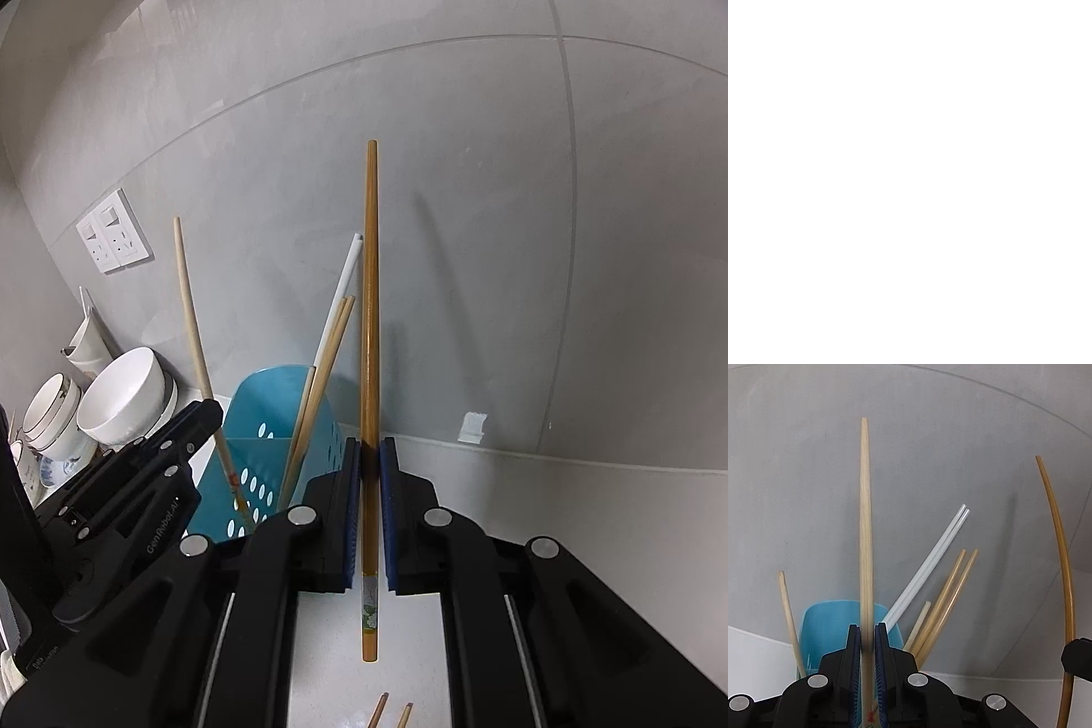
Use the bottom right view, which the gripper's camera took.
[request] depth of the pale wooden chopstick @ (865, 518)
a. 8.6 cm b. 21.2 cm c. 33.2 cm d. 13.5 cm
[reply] d.
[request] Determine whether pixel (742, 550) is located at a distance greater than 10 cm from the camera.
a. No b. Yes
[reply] b.
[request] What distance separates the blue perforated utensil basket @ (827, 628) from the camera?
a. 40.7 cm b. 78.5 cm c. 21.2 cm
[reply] c.
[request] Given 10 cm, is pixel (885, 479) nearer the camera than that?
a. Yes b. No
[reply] b.
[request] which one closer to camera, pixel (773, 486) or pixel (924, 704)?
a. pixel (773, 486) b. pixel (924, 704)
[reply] b.
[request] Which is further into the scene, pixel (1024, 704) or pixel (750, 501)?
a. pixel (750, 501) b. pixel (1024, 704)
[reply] b.
